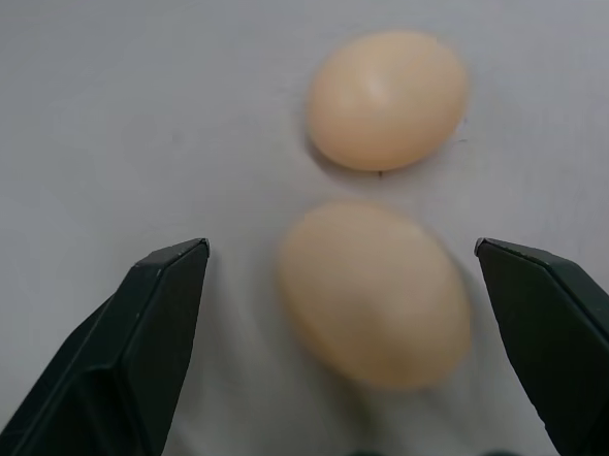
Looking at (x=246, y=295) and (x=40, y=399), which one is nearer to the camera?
(x=40, y=399)

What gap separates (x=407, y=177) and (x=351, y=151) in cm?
1.7

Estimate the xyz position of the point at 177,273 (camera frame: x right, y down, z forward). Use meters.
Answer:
(-0.025, 0.009, 0.079)

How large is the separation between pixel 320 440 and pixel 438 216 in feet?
0.206

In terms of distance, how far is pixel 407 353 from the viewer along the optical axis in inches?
3.41

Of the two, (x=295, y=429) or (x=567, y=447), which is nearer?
(x=567, y=447)

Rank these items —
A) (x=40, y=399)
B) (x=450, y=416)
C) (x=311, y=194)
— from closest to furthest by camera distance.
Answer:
(x=40, y=399) < (x=450, y=416) < (x=311, y=194)

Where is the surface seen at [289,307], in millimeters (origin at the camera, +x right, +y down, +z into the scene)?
(-4, 20, 100)

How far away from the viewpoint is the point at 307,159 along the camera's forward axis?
124mm

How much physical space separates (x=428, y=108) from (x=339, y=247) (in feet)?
0.155

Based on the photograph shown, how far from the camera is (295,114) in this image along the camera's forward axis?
12.9 centimetres

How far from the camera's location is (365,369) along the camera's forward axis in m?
0.089

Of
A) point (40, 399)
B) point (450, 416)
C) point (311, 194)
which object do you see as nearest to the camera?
point (40, 399)

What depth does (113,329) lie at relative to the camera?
0.063 m

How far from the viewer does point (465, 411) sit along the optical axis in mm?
91

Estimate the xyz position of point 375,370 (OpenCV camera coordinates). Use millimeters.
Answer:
(15, 31, 88)

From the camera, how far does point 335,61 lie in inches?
4.57

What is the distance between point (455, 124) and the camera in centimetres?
11.8

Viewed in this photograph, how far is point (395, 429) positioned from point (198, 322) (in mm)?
54

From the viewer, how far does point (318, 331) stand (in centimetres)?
9.1
